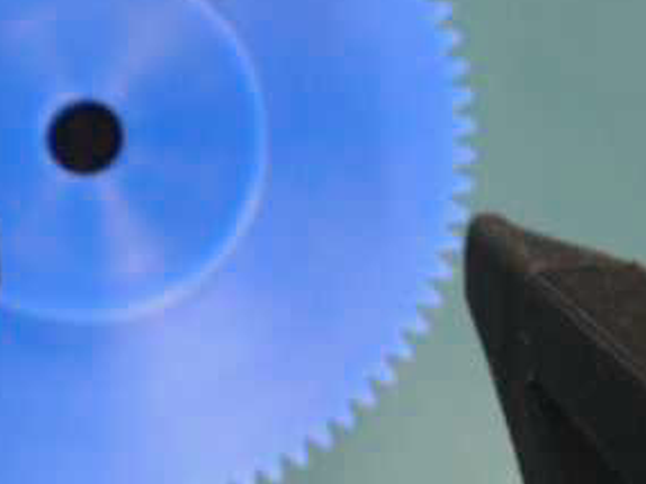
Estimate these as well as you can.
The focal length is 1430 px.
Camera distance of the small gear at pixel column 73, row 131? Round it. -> about 22 centimetres
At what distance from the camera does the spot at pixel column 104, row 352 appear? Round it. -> about 23 centimetres
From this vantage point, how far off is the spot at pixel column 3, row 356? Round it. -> about 22 centimetres
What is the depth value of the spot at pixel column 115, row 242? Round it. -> about 22 centimetres
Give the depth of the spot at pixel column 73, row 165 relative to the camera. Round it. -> about 22 centimetres
